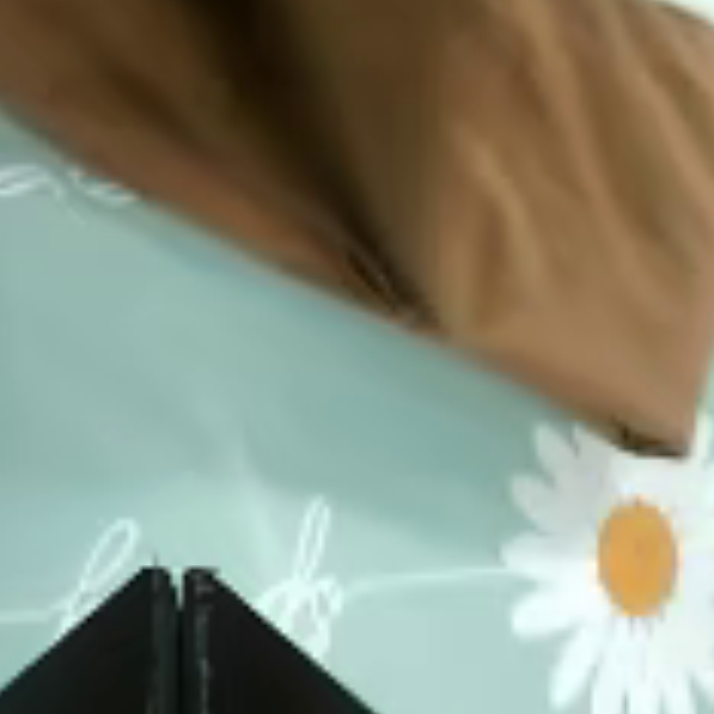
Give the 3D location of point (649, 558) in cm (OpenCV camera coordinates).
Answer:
(10.0, 6.9, 51.6)

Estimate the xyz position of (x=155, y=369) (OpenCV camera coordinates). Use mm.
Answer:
(-56, 3, 408)

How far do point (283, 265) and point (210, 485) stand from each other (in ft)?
0.24

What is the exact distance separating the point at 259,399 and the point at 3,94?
0.11 metres

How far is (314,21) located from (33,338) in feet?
0.45

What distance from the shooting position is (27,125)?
39.6 centimetres

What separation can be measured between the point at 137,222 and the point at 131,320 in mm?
28

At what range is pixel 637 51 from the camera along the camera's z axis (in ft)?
1.76

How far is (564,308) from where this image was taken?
501 mm

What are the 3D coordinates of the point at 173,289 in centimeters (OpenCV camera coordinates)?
(-5.2, -1.9, 41.6)

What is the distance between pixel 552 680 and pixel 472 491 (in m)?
0.07

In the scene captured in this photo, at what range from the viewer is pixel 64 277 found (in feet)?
1.30

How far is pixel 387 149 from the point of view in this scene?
460 millimetres

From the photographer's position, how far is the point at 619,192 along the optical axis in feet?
1.72

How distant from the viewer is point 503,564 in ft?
1.56

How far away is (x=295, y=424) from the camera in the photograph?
0.43m

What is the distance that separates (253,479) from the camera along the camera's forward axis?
42.3 cm

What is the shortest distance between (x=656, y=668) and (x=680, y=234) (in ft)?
0.50
